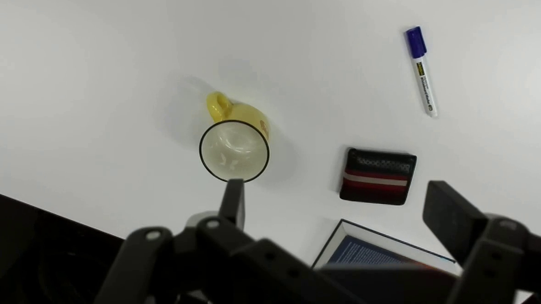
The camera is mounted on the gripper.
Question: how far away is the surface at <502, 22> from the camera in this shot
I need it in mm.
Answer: 440

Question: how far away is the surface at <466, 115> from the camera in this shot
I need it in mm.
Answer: 501

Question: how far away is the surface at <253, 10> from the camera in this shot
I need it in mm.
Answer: 453

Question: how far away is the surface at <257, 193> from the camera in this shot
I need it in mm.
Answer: 586

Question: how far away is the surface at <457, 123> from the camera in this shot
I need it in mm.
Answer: 507

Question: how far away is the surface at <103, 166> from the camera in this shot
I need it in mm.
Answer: 582

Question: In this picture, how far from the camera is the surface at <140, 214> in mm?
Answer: 623

